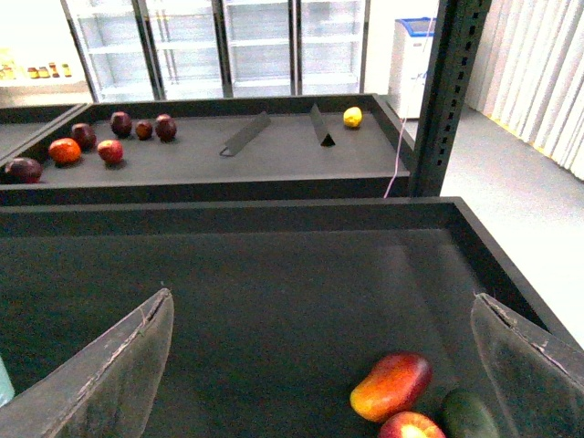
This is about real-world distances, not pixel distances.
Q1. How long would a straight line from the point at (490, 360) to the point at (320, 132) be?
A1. 119.9cm

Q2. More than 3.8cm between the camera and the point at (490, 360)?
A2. yep

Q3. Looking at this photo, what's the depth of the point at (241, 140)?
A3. 121.6cm

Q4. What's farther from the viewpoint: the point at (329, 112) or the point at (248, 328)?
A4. the point at (329, 112)

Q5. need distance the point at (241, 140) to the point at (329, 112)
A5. 45.6cm

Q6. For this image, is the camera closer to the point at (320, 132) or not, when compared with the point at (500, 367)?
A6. nope

